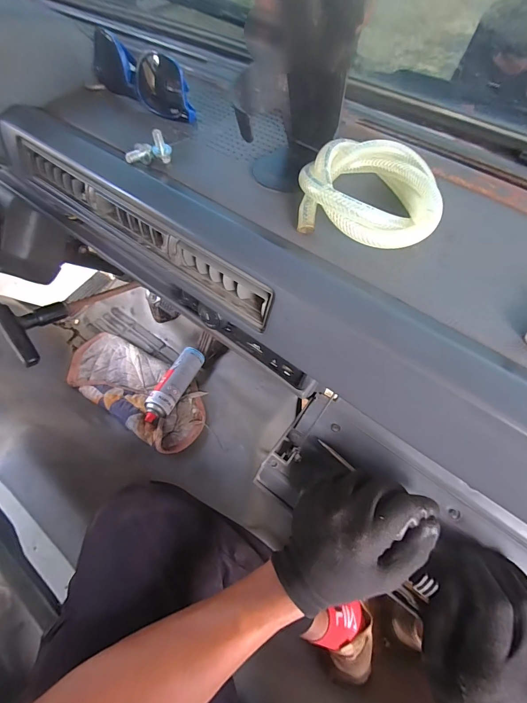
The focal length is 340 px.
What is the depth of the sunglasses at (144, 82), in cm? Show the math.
Edge pixels: (93, 60), (196, 113)
Physical size ≈ 12.3 cm
Size in pixels = √((196 - 93)² + (113 - 60)²) = 116 px
Depth = focal length · physical size / size in pixels = 340 · 12.3 / 116 = 36.1 cm
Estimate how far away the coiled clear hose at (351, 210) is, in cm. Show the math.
Edge pixels: (299, 206), (443, 206)
Physical size ≈ 11.1 cm
Size in pixels = 443 - 299 = 144 px
Depth = focal length · physical size / size in pixels = 340 · 11.1 / 144 = 26.2 cm
